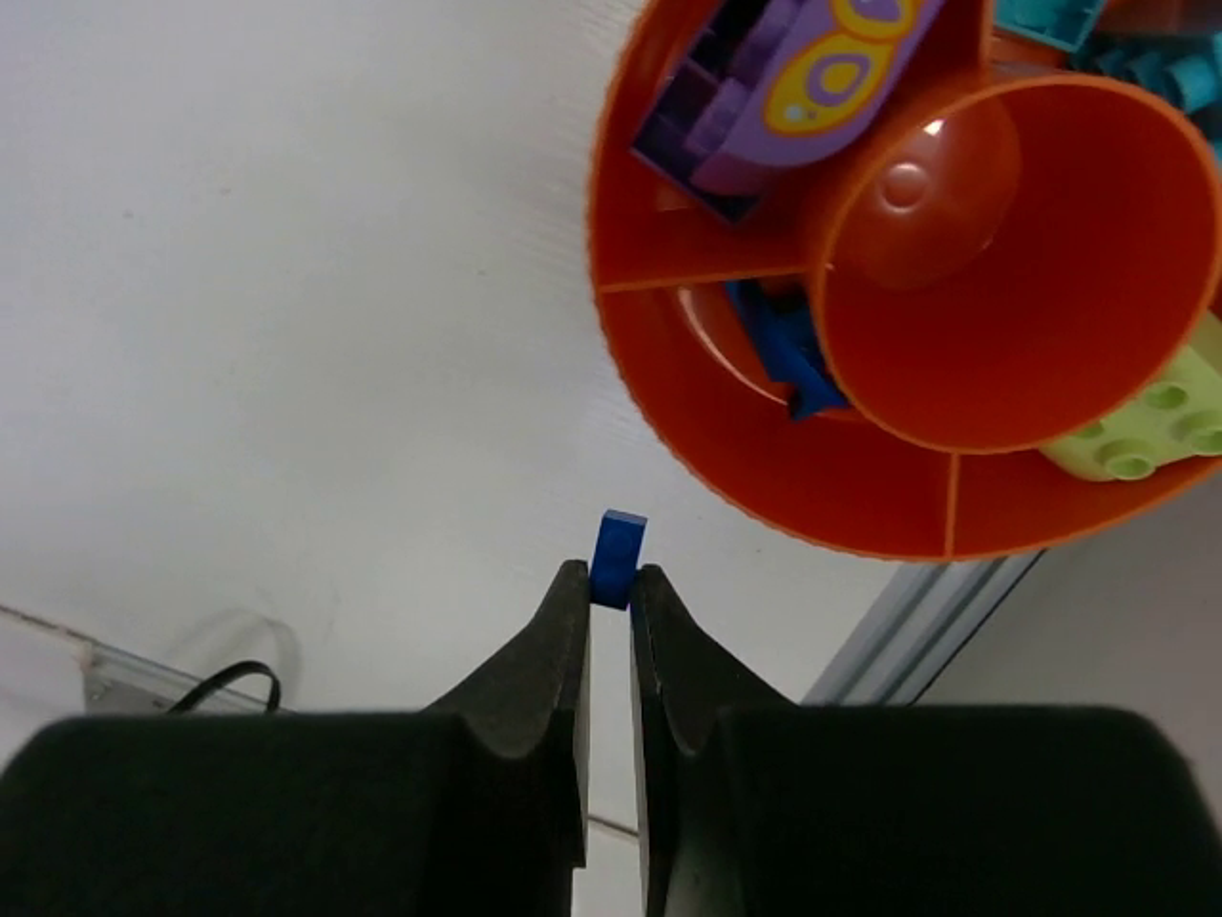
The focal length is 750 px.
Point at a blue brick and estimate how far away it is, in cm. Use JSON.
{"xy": [615, 554], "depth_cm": 13.6}
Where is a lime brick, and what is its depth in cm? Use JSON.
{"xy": [1146, 430], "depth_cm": 15.7}
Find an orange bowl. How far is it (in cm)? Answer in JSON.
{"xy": [669, 383], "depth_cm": 18.6}
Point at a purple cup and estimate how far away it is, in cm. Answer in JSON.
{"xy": [736, 106], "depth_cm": 12.7}
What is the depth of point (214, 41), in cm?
22.7
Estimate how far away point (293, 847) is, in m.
0.030
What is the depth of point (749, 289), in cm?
20.3
